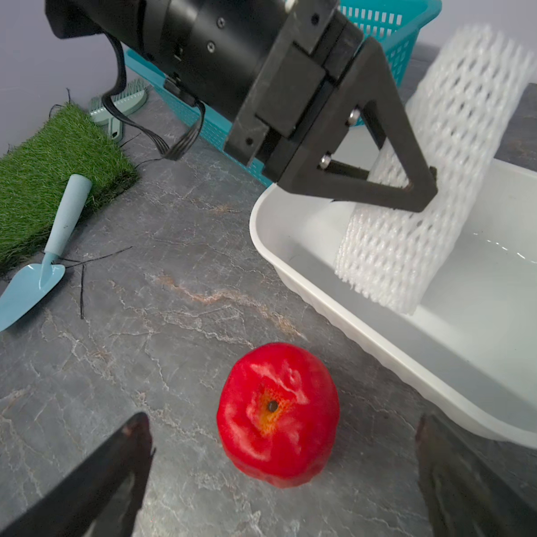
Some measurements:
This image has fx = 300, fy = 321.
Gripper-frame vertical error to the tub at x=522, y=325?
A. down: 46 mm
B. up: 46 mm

A

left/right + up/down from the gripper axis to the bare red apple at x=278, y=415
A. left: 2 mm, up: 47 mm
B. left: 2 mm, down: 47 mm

B

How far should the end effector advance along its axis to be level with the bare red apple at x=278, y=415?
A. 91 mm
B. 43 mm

B

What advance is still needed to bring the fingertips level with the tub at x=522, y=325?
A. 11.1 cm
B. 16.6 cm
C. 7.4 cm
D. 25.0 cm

A

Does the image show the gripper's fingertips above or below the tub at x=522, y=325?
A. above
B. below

B

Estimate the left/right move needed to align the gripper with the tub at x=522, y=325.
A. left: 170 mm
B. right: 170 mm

B

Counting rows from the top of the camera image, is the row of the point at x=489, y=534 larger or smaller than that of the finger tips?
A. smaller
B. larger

B

